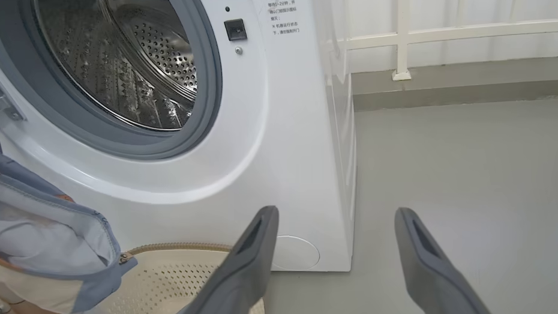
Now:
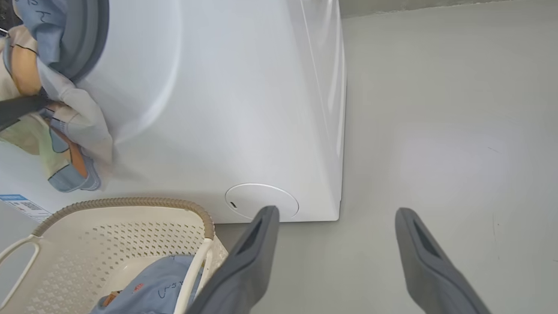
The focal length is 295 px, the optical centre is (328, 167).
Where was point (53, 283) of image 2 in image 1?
[113, 310]
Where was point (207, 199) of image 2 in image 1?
hidden
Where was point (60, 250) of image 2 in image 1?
[124, 282]
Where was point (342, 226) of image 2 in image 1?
[354, 279]
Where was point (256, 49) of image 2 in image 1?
[307, 142]
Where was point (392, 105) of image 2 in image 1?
[395, 182]
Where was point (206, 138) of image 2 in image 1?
[260, 198]
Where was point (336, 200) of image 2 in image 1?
[349, 253]
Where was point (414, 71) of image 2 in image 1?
[412, 155]
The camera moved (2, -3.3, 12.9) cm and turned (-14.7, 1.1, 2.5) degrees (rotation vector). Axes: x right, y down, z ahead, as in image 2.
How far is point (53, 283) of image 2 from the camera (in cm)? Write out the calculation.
In image 1: (113, 310)
Lens distortion: too large to triangulate
Estimated depth ≈ 39.0 cm
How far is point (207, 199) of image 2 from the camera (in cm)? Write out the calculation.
In image 1: hidden, so can't triangulate
Estimated depth ≈ 42.0 cm
